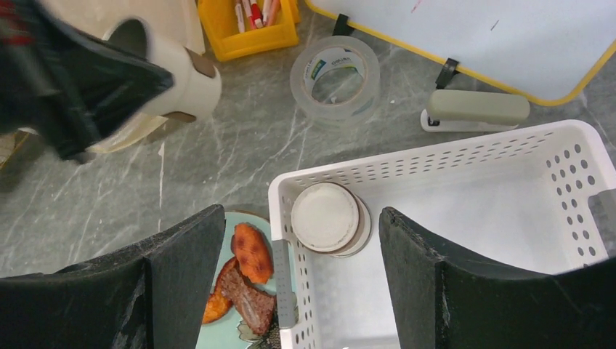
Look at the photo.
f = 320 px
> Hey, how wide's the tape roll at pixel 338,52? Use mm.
108 mm
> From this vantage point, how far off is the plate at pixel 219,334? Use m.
0.370 m
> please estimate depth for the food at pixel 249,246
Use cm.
36.6 cm
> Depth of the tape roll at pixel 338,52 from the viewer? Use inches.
15.6 in
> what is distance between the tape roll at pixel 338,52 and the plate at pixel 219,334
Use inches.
14.6 in
